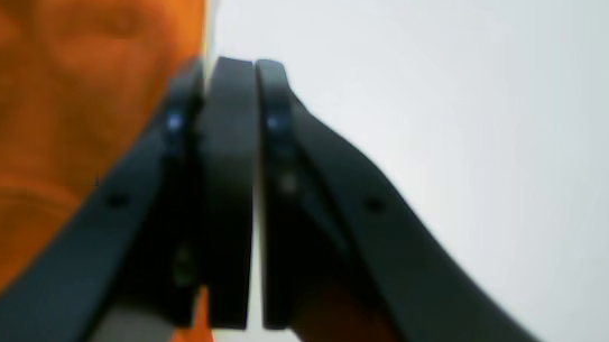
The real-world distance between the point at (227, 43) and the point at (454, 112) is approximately 80 mm.
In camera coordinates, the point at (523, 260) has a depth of 223 mm.
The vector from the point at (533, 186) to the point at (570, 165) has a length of 15 mm.
